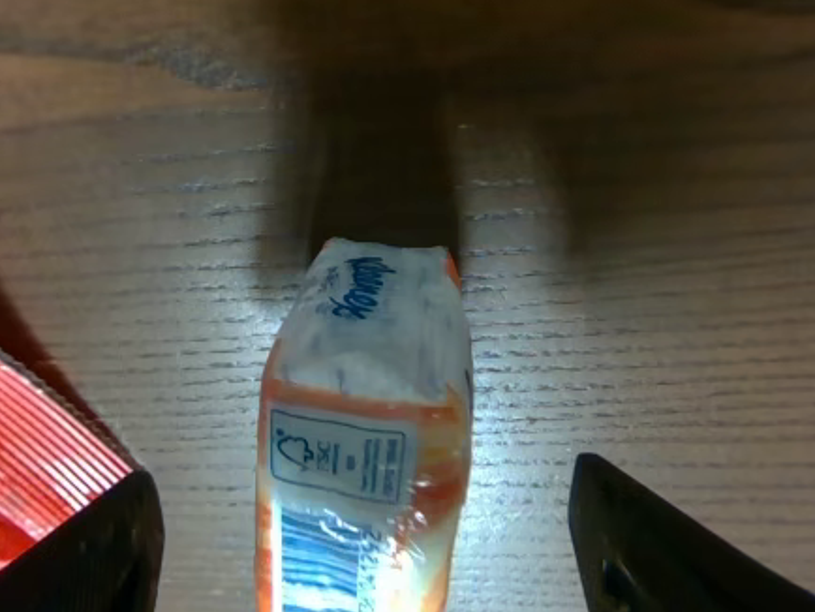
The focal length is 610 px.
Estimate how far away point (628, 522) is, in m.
0.075
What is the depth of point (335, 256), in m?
0.105
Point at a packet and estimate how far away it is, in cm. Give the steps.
Position in the image: (367, 383)
Opposite edges: (257, 435), (469, 441)
Size in the image = √((469 − 257)² + (441 − 435)²) = 212 px
Physical size ≈ 2.7 cm
Distance from the camera = focal length × physical size / size in the image = 610 × 2.7 / 212 = 7.8 cm
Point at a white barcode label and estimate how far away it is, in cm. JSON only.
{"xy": [333, 550], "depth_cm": 7.9}
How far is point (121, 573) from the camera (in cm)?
8.0
